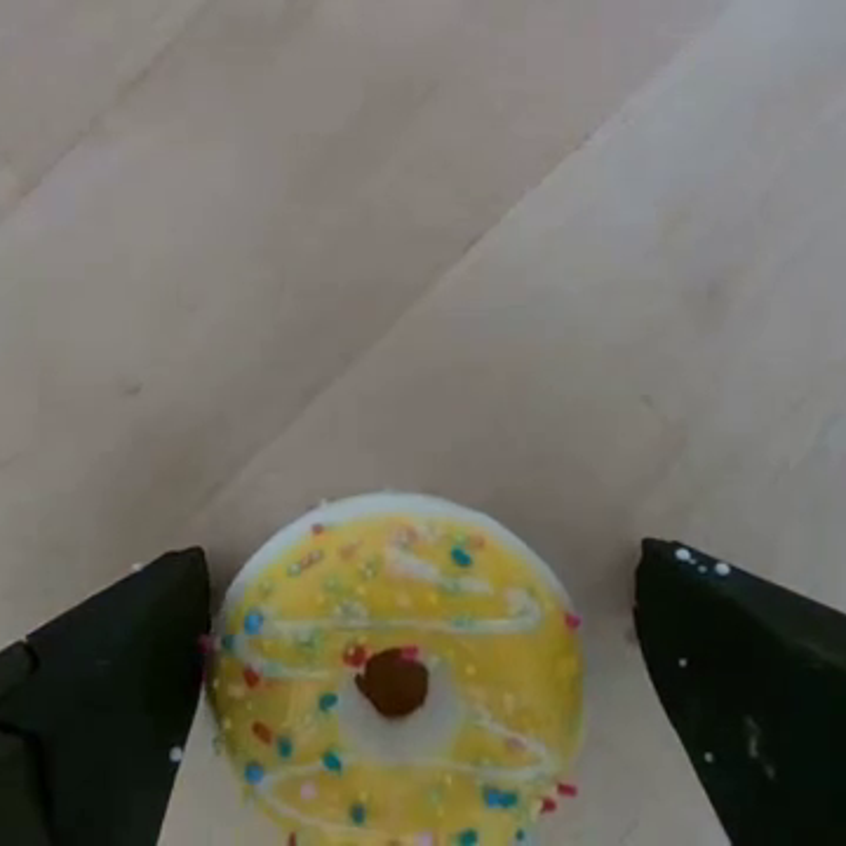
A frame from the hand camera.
What's the fingertip-to-target distance if the target is the yellow-iced donut at pixel 393,670? Use cm. Round it.
roughly 2 cm
